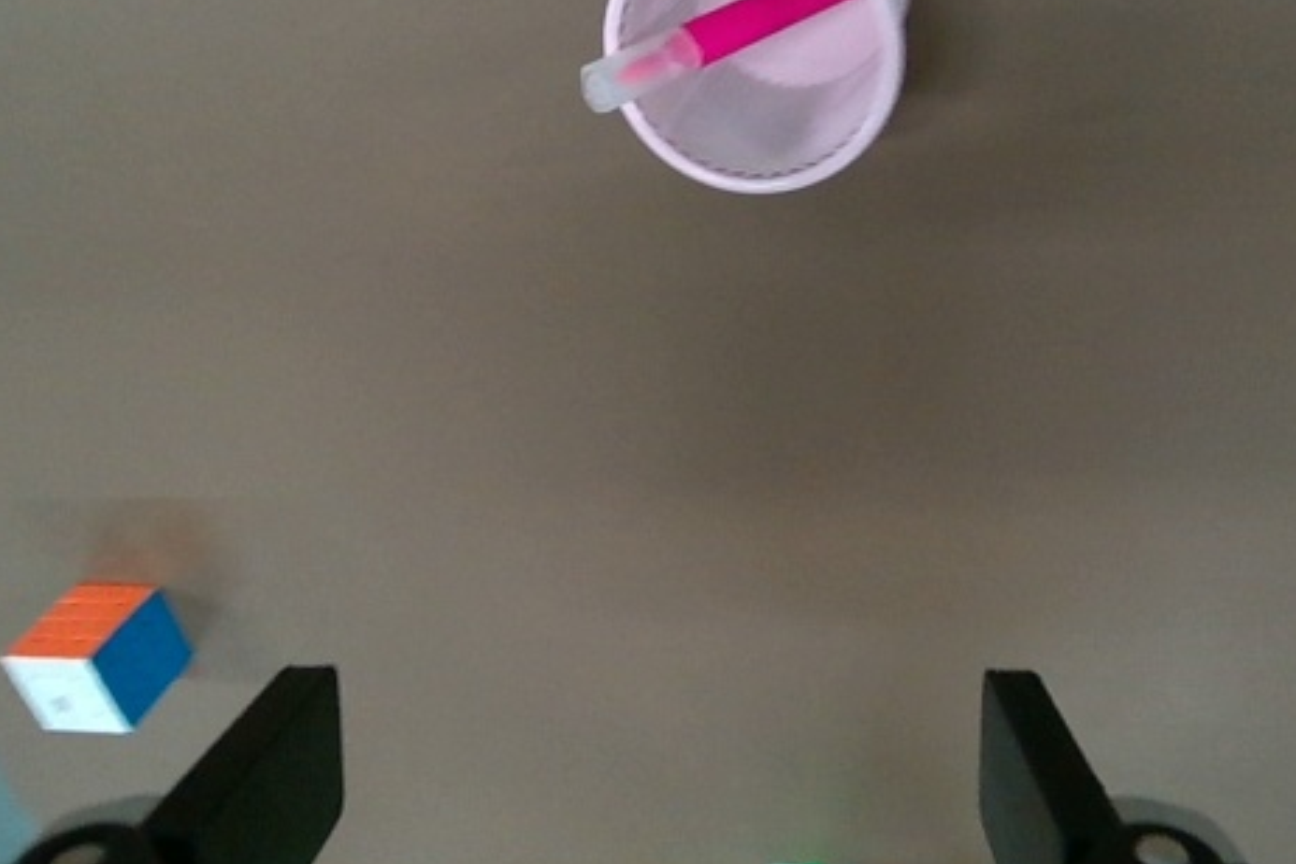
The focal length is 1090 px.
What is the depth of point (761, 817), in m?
0.64
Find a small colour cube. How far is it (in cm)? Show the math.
Location: (102, 655)
Edges: (51, 606), (149, 710)
Apparent size = sqrt((149 - 51)^2 + (710 - 606)^2) = 143 px
True size: about 8.5 cm
Distance = focal length * true size / apparent size = 1090 * 8.5 / 143 = 64.8 cm
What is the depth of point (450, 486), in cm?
56.3
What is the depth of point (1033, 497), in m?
0.49
